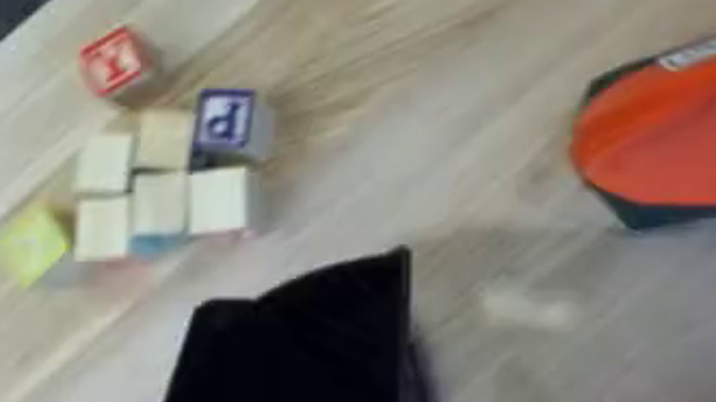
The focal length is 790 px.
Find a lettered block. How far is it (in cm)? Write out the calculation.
Location: (232, 113)
Opposite edges: (198, 121), (271, 128)
Size in pixels = √((271 - 198)² + (128 - 121)²) = 73 px
True size ≈ 3.6 cm
Depth = focal length · true size / size in pixels = 790 · 3.6 / 73 = 39.0 cm
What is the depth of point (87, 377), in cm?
41.2
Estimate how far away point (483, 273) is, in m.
0.382
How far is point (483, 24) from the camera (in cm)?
40.3
